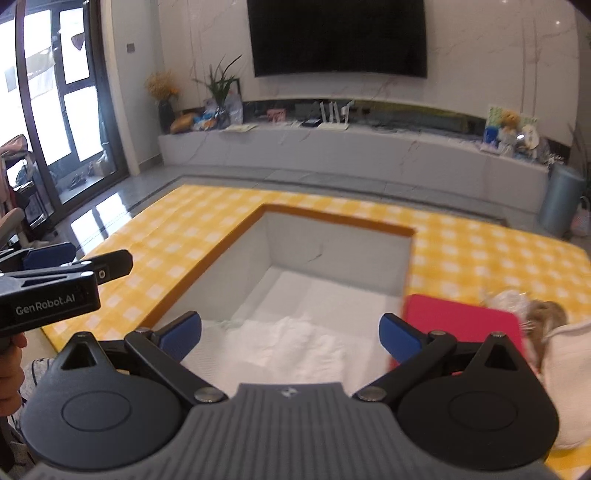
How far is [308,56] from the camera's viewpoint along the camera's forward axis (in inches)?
55.94

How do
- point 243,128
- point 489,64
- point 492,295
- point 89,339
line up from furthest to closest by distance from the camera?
point 243,128, point 489,64, point 492,295, point 89,339

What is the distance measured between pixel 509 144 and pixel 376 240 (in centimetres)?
157.3

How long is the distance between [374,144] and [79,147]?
252.6 centimetres

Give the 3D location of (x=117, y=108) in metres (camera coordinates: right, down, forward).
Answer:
(-1.528, -1.245, 1.840)

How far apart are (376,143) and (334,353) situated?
1.451m

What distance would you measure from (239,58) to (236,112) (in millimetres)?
442

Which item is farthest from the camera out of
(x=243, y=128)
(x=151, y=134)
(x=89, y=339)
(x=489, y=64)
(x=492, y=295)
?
(x=151, y=134)

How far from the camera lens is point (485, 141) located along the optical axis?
1.306 metres

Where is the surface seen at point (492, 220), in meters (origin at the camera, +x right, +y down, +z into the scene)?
(1.053, -0.155, 1.161)

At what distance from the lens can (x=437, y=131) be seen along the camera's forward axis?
1453 mm

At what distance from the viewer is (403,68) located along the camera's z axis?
124.2 cm

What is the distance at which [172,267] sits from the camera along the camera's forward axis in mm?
450

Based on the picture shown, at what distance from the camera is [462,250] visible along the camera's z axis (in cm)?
41.9

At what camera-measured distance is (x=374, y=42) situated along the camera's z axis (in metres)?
1.210

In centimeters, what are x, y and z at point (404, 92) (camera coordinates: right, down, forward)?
(69.7, -97.2, 140.3)

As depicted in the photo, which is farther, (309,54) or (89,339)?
(309,54)

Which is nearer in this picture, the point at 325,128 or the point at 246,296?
the point at 246,296

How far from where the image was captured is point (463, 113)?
129.8 cm

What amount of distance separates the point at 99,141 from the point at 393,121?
8.381 ft

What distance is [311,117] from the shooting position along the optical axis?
1.733 m

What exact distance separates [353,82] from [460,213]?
1.036 meters

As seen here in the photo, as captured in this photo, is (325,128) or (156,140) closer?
(325,128)
